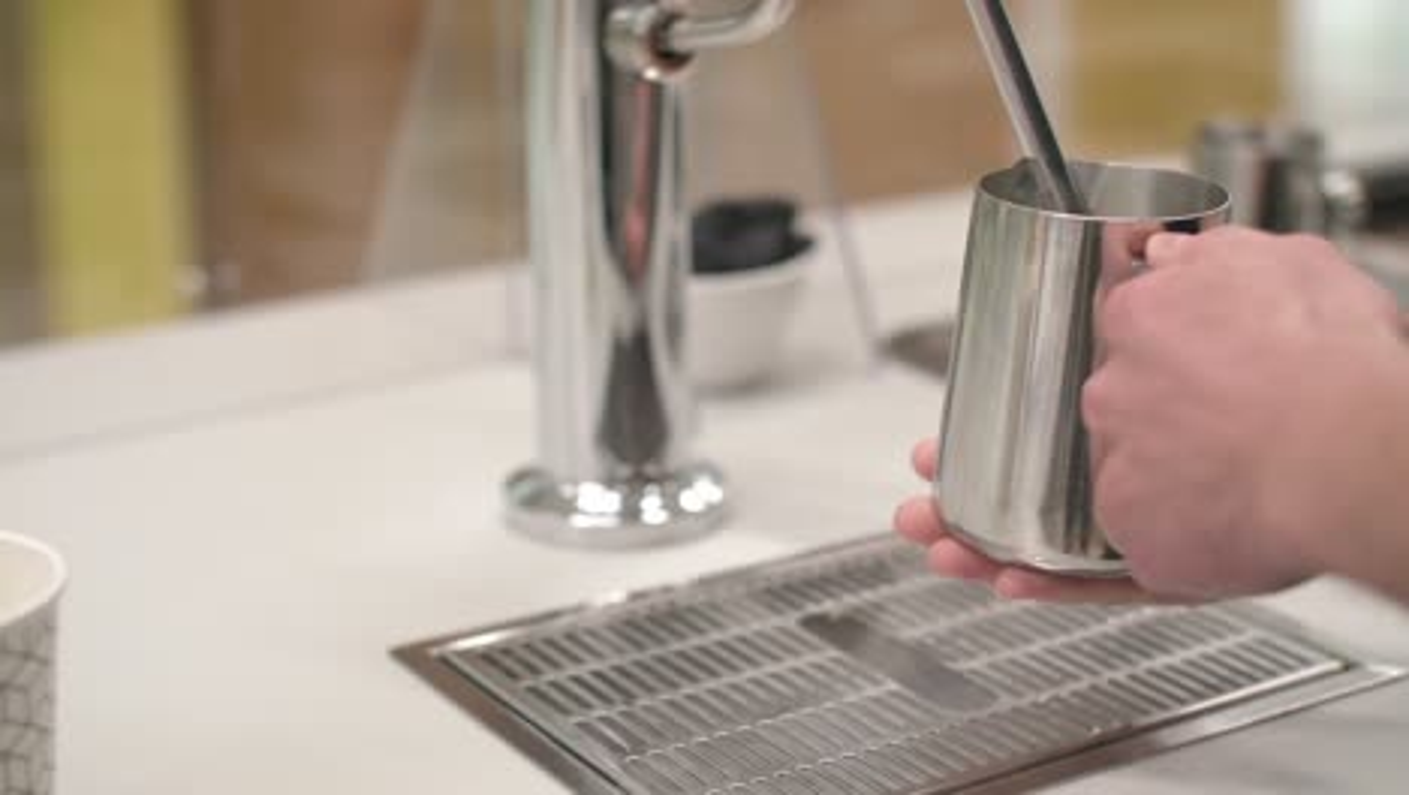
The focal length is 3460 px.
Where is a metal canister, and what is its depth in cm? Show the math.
Position in the image: (1043, 356)
Edge pixels: (995, 558), (1091, 164)
Span in pixels = √((1091 - 995)² + (558 - 164)²) = 406 px
Actual span ≈ 11.4 cm
Depth = focal length · actual span / span in pixels = 3460 · 11.4 / 406 = 97.2 cm
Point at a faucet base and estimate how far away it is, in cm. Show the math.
Position in the image: (618, 507)
Edge pixels: (510, 510), (727, 504)
Span in pixels = √((727 - 510)² + (510 - 504)²) = 217 px
Actual span ≈ 7.4 cm
Depth = focal length · actual span / span in pixels = 3460 · 7.4 / 217 = 118.0 cm
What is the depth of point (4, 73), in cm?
134.3
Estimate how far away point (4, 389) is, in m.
1.279
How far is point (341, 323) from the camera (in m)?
1.352
